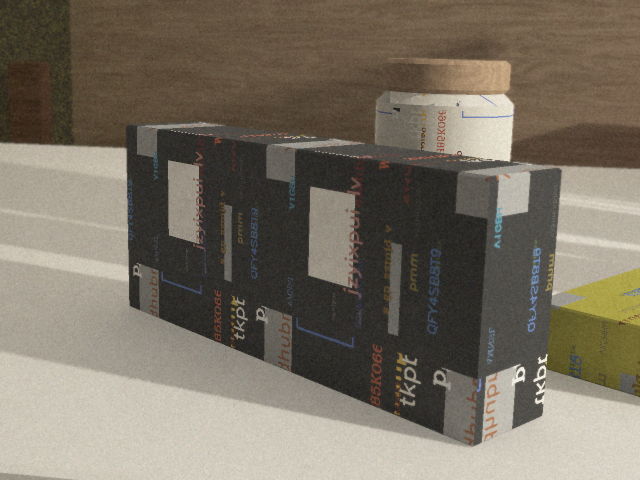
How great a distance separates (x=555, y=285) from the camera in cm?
48.9

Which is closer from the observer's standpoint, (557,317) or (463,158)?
(463,158)

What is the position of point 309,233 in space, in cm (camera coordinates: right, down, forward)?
(-0.4, -0.2, 32.9)

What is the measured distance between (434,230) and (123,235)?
13.63 inches

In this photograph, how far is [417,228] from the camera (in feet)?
0.954

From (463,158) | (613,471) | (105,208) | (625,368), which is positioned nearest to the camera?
(613,471)

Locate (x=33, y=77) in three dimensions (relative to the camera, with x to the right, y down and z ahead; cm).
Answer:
(-98.6, -55.9, 312.8)

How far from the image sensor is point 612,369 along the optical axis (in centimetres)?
33.7

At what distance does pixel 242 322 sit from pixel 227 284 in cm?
1.7

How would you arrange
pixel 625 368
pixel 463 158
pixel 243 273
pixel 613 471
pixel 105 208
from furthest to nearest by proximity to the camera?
1. pixel 105 208
2. pixel 243 273
3. pixel 625 368
4. pixel 463 158
5. pixel 613 471

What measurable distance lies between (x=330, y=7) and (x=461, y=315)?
3.091 meters

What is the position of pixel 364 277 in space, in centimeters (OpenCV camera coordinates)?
(1.5, 1.3, 31.1)

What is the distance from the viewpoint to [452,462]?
0.275m

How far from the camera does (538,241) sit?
11.44 inches

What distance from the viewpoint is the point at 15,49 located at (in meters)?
3.501

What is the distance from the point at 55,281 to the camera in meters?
0.472

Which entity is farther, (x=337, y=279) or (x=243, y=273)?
(x=243, y=273)

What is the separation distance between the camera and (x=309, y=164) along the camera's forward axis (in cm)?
32.5

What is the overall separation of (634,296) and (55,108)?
3.626 meters

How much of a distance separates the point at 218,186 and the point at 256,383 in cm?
8.2

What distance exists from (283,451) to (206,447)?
0.078ft

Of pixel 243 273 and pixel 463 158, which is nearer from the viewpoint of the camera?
pixel 463 158

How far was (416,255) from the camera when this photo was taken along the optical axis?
29.2 centimetres
